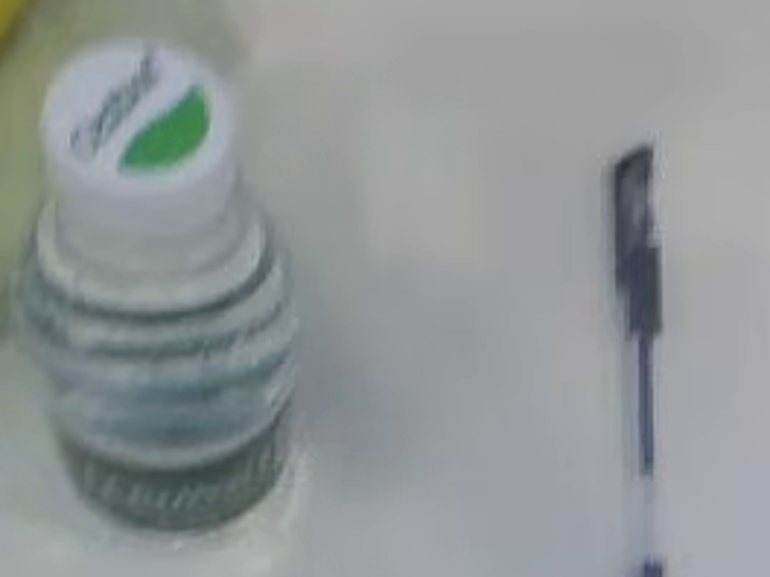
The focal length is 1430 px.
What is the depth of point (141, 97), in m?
0.254
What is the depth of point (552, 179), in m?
0.448
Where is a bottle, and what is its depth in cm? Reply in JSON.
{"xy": [153, 301], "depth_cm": 27.3}
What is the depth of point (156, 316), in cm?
27.5
